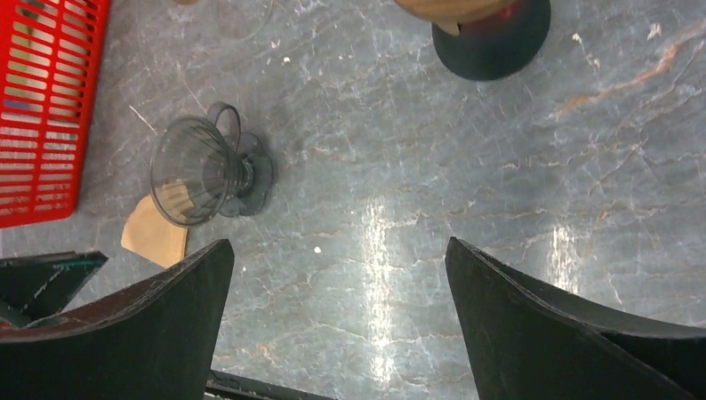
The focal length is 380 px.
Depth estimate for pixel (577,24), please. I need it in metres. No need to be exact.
0.30
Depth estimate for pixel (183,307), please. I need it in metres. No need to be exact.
0.10
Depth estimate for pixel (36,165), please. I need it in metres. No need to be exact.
0.49
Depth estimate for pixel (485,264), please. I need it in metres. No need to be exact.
0.11
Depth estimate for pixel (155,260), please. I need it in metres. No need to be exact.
0.49
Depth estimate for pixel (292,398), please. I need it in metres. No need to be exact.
0.41
